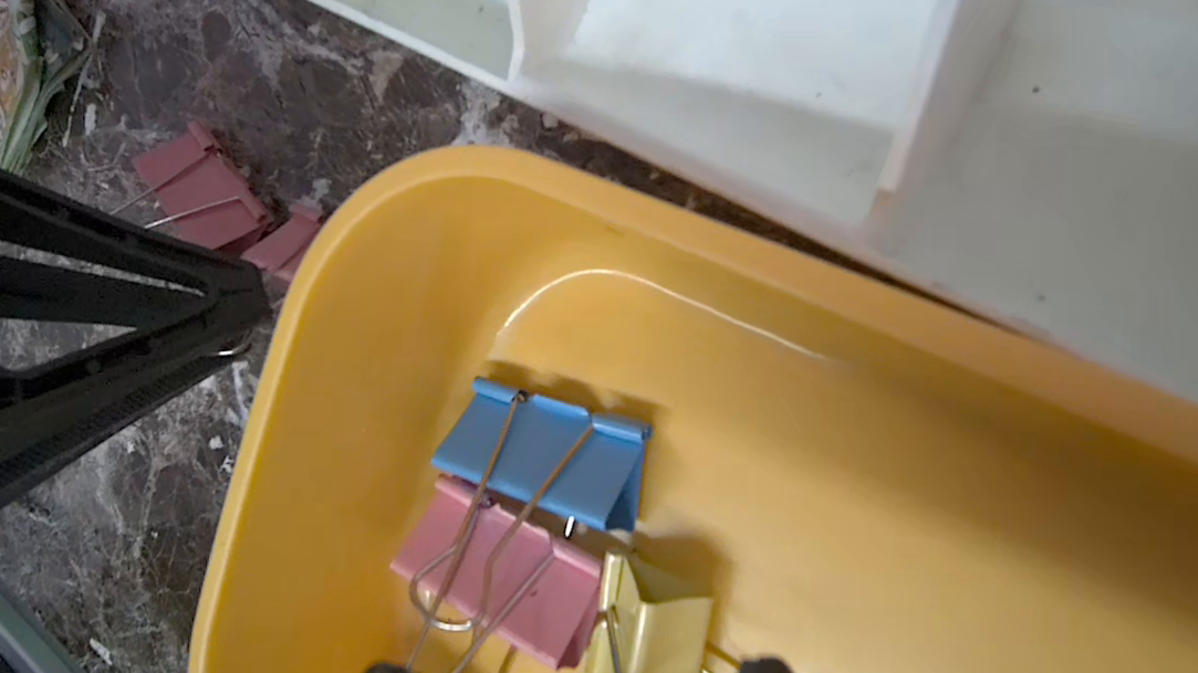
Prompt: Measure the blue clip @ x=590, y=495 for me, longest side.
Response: About 5.1 centimetres

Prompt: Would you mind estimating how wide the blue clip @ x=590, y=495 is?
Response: About 2.4 centimetres

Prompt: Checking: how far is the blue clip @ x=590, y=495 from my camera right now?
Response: About 17.2 centimetres

